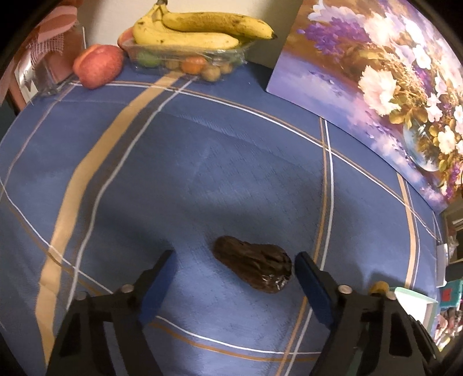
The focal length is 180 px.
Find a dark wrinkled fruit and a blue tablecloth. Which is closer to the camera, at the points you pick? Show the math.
Dark wrinkled fruit: pixel (254, 267), depth ≈ 10.3 cm
Blue tablecloth: pixel (202, 161), depth ≈ 14.8 cm
Compare the depths: 10.3 < 14.8
Closer: dark wrinkled fruit
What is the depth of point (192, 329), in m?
0.102
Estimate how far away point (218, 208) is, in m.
0.137
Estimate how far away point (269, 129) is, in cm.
17.9
